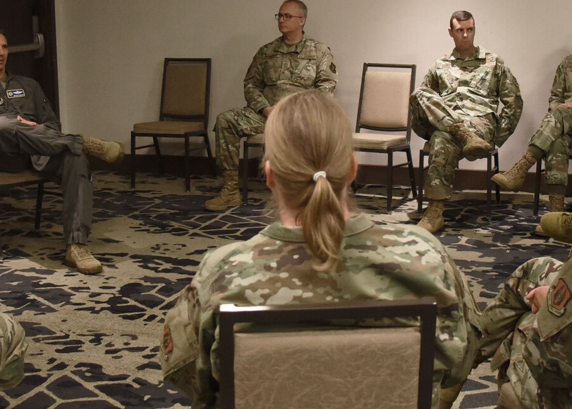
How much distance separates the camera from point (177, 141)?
7.72 m

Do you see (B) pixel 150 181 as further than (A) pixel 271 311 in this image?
Yes

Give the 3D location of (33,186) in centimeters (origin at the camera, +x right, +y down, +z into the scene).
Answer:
(-185, -14, 716)

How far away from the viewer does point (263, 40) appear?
736 centimetres

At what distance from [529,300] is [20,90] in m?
4.06

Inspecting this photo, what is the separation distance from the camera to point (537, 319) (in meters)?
2.03

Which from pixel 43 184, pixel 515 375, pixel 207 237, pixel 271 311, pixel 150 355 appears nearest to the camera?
pixel 271 311

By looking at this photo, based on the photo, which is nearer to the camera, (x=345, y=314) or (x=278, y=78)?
(x=345, y=314)

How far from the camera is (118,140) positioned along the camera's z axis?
801 centimetres

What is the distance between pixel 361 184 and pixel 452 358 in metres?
5.35

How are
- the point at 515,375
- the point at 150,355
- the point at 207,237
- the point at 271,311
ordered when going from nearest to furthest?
1. the point at 271,311
2. the point at 515,375
3. the point at 150,355
4. the point at 207,237

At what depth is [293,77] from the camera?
6.76m

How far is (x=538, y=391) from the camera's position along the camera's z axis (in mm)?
2140

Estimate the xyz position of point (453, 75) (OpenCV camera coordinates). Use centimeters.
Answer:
(112, -86, 624)

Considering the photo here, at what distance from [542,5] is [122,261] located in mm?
3495

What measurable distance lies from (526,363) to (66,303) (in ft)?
9.28

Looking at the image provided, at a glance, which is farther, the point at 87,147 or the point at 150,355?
the point at 87,147

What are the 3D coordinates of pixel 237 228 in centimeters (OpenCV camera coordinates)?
(-29, 14, 579)

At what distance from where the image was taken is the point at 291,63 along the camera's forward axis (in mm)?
6782

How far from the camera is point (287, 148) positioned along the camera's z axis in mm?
1757

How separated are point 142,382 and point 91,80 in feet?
15.9

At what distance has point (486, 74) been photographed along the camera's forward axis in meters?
6.19

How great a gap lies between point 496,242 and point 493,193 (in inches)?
51.3
